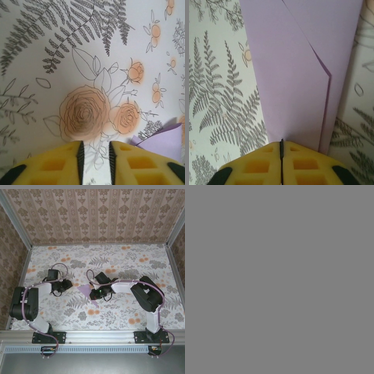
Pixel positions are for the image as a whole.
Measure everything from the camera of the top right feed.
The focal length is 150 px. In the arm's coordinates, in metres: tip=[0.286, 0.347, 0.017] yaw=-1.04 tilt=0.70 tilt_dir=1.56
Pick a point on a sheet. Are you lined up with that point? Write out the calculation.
Sheet: at (294, 75)
Spot straight below the gripper: (285, 146)
Error right in the image ≈ 0.010 m
Error up in the image ≈ 0.044 m
Image right, in the arm's axes = (cos(yaw), sin(yaw)) = (cos(-1.04), sin(-1.04)) = (0.506, -0.862)
Image up, in the arm's axes = (-sin(yaw), cos(yaw)) = (0.862, 0.506)
Move = error right × image right + error up × image up = 0.010 × (0.506, -0.862) + 0.044 × (0.862, 0.506) = (0.043, 0.014) m
Target = tip + move = (0.286, 0.347) + (0.043, 0.014) = (0.329, 0.361) m
Length of the move = √(0.043² + 0.014²) = 0.045 m
Lined up (within 0.02 m)? 0.045 ≥ 0.02, so no
